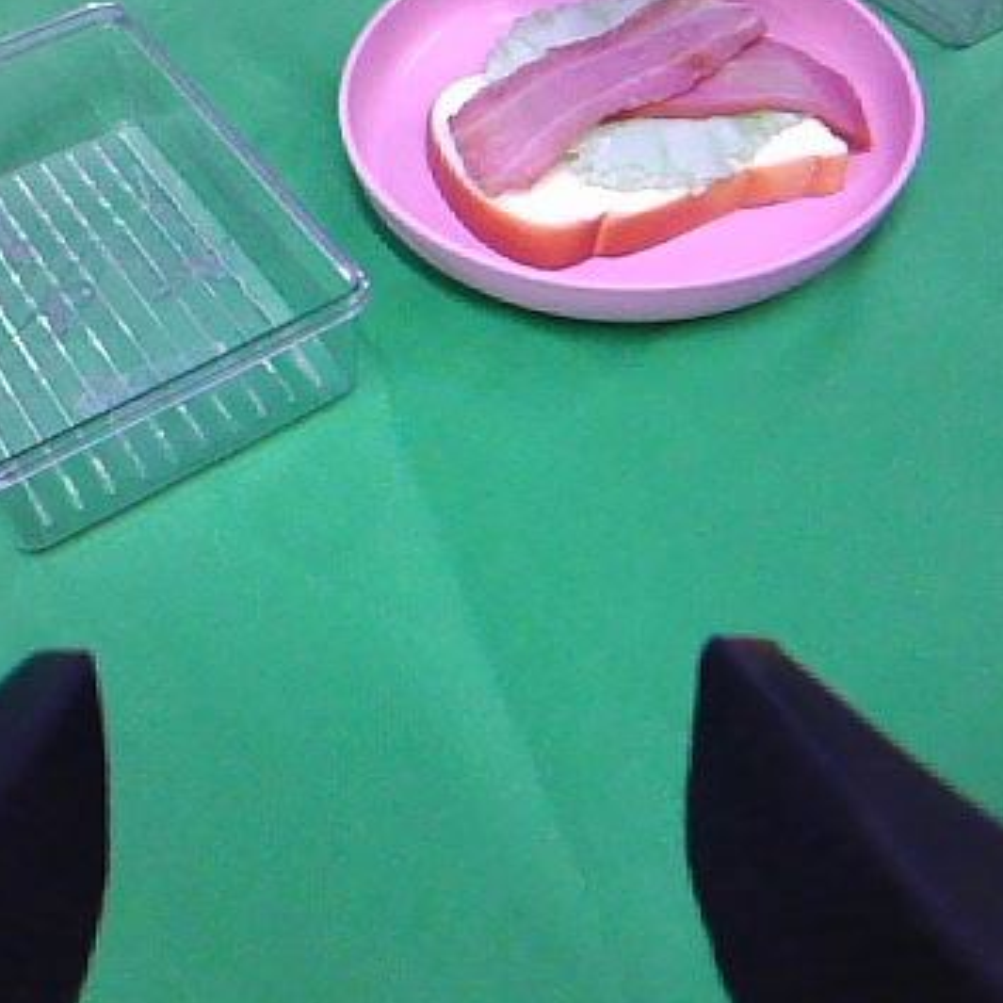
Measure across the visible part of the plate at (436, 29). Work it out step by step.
Physical size ≈ 21.0 cm
Edge pixels: (340, 121), (922, 121)
Apparent size = 922 − 340 = 582 px
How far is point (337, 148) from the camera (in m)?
0.549
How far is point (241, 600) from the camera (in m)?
0.416
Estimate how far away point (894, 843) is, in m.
0.084
